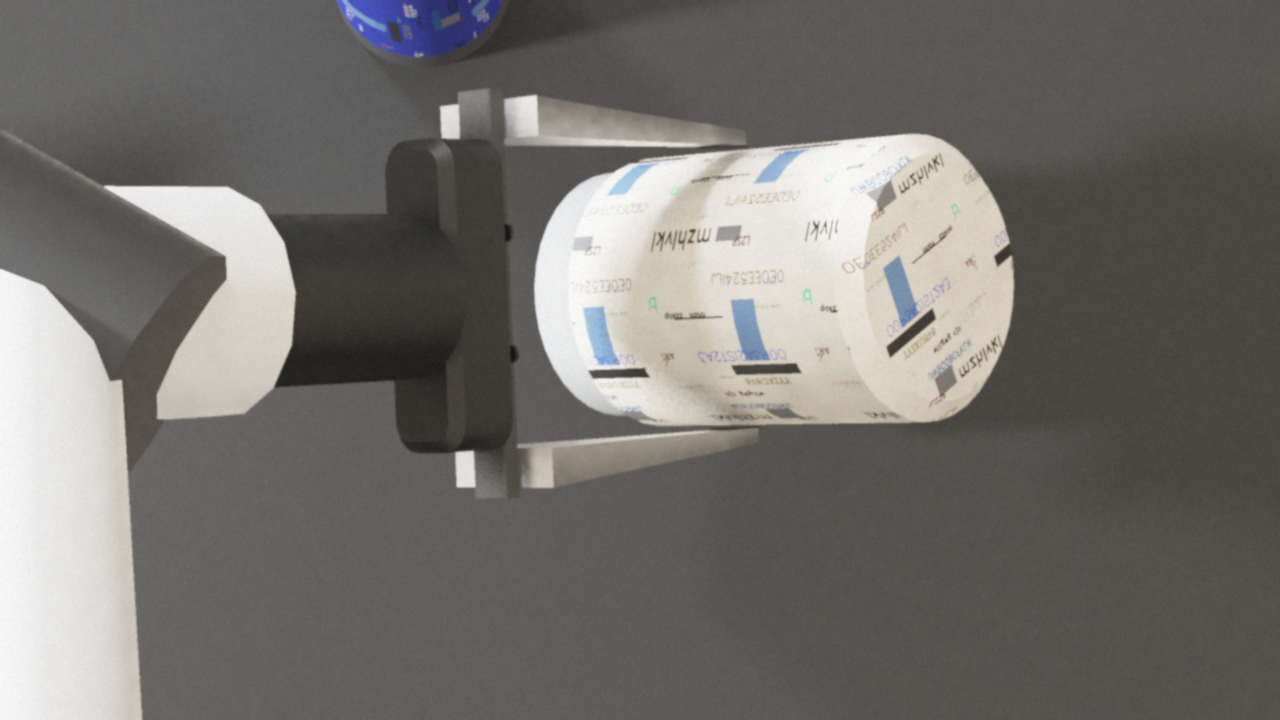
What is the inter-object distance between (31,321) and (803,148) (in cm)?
30.8

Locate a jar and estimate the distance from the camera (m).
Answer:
(779, 285), 0.895 m

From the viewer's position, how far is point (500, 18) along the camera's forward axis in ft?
3.576

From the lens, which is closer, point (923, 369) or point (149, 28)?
point (923, 369)

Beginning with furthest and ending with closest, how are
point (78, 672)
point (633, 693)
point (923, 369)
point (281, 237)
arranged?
1. point (633, 693)
2. point (923, 369)
3. point (281, 237)
4. point (78, 672)

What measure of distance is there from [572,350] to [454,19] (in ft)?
0.472

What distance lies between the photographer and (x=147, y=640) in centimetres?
105.4

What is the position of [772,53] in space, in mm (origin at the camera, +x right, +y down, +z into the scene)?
(48, -110, 1092)

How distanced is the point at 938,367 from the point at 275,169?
29.0cm

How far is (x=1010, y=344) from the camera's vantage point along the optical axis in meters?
1.075

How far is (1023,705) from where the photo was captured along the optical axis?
105.3 centimetres

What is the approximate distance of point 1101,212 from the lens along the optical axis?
1.083 m

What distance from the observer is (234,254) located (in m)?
0.758

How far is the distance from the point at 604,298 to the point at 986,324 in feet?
0.387

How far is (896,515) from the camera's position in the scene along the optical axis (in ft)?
3.491

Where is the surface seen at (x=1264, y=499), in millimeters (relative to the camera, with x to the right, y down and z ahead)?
(219, 49, 1066)

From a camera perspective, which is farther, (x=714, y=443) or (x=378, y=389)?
(x=378, y=389)

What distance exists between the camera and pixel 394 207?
2.774 ft
